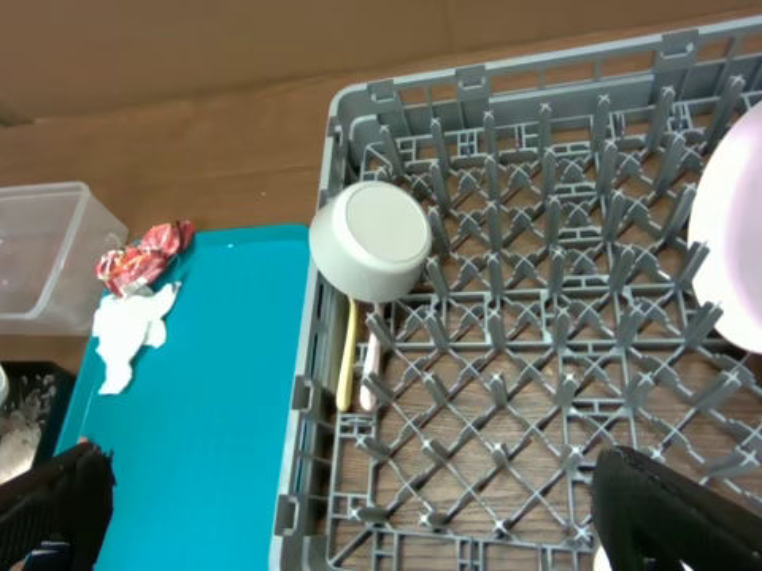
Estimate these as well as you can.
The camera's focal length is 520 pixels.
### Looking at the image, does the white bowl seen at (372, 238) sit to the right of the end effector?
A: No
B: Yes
B

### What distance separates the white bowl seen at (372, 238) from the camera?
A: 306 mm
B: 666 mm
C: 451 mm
C

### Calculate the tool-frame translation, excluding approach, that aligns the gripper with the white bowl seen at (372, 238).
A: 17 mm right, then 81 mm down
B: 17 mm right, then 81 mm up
A

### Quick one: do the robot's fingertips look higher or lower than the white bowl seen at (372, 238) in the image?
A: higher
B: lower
B

